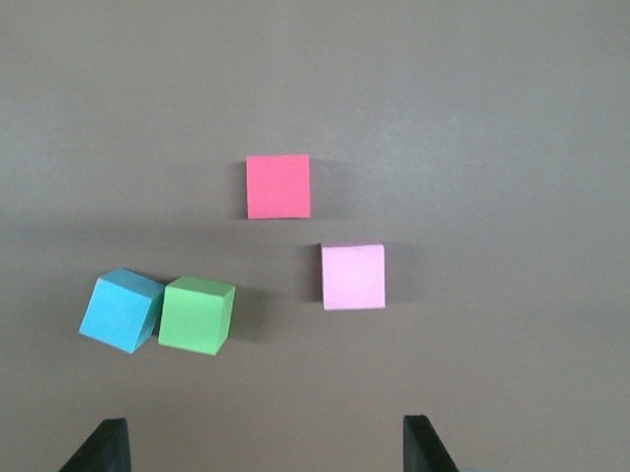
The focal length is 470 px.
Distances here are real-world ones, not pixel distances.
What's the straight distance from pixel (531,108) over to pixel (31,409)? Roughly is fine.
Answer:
approximately 65 centimeters
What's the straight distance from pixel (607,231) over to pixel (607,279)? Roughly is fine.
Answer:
approximately 5 centimeters
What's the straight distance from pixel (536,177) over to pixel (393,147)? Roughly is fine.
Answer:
approximately 15 centimeters
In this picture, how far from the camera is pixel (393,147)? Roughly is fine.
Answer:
approximately 50 centimeters
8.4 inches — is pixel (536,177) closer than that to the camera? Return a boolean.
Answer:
false
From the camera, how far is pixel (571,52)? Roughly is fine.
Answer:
approximately 49 centimeters
